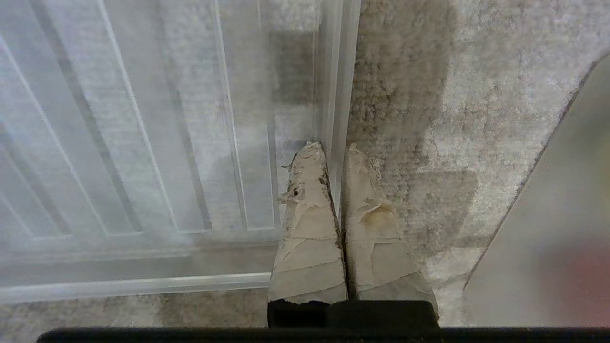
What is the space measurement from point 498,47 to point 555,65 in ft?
0.080

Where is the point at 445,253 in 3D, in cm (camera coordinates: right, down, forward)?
(7.6, 4.4, 16.9)

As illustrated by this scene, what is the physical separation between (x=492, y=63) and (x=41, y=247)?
0.235m

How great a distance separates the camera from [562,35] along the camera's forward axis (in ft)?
0.338

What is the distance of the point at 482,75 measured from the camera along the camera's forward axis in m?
0.110

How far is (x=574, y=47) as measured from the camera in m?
0.105

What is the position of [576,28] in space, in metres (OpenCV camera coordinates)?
(0.090, -0.048, 0.102)

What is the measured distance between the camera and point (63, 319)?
0.181m

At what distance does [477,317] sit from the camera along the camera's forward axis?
20.4 centimetres

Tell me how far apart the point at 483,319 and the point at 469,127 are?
15.2 cm

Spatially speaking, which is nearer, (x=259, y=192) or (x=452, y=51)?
(x=452, y=51)

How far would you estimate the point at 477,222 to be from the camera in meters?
0.156

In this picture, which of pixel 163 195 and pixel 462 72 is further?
pixel 163 195

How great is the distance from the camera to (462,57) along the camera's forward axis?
4.18 inches

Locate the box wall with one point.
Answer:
(548, 238)

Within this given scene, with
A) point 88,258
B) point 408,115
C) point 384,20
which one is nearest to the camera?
point 384,20

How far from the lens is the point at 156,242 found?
0.584 feet

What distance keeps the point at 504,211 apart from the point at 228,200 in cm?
14.1
